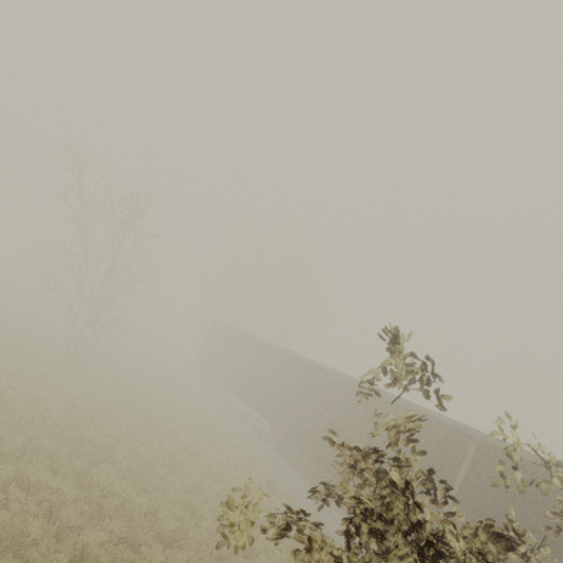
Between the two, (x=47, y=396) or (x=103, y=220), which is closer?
(x=47, y=396)

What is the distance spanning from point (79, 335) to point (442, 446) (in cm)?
1882

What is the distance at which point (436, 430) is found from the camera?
46.0 feet

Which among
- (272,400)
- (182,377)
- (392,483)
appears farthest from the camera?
(182,377)

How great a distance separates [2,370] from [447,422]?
15.8 metres

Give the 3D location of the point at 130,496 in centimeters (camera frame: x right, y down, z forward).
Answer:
(-394, 570, 1154)

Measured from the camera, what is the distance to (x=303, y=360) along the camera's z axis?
22.7 metres

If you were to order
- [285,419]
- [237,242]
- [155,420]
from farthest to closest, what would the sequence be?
[237,242] → [285,419] → [155,420]

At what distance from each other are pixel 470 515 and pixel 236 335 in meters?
21.8

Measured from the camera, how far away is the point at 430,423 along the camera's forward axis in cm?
1434

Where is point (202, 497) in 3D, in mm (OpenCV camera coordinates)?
(-2362, 6551, 13121)

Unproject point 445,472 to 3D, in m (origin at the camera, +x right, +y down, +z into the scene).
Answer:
(4.92, 5.79, 13.03)

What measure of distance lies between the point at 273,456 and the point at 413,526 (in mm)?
19841

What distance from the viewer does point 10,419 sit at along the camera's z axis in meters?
13.1

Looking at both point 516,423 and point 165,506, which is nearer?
point 516,423

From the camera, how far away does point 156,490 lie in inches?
500

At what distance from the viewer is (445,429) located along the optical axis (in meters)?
13.8

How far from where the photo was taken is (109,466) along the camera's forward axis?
1242cm

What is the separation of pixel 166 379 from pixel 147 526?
21.7m

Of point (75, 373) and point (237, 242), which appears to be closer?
point (75, 373)

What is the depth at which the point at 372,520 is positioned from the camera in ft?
10.8
